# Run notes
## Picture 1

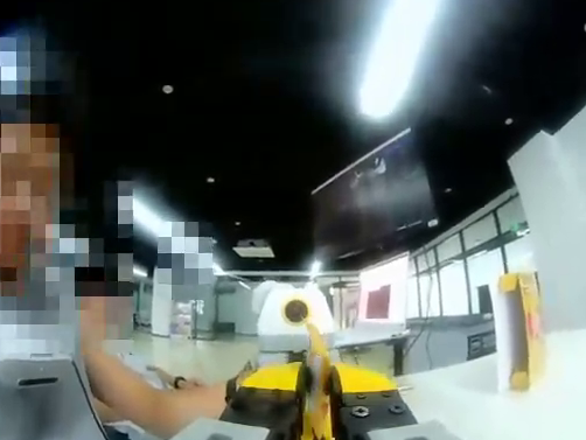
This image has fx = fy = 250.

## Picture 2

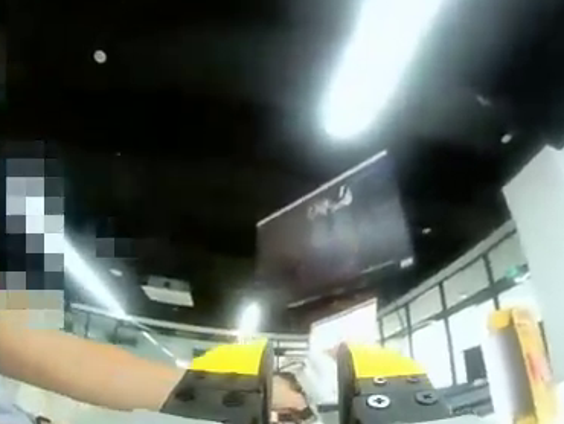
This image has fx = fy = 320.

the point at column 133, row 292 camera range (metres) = 5.0
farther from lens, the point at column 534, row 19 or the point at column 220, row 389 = point at column 534, row 19
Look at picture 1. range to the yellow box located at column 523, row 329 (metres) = 0.3
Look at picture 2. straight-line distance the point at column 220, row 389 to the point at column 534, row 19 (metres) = 2.7
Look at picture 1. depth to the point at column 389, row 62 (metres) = 1.4
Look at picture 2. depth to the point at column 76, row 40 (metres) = 1.8
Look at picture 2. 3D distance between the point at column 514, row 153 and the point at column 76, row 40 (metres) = 3.9
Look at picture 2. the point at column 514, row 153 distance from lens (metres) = 2.5
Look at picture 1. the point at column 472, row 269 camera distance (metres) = 3.6
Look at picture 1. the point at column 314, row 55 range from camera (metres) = 1.7
